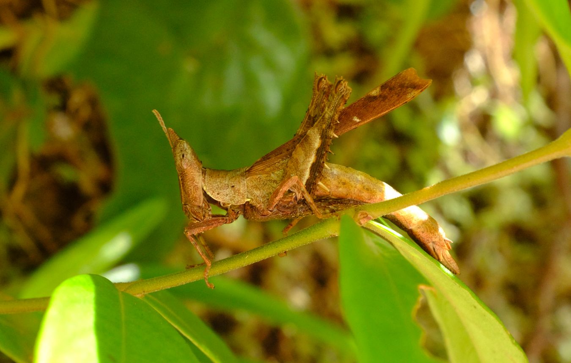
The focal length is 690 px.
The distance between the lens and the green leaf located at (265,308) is 124 millimeters.
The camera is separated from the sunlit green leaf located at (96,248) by 122 millimeters.
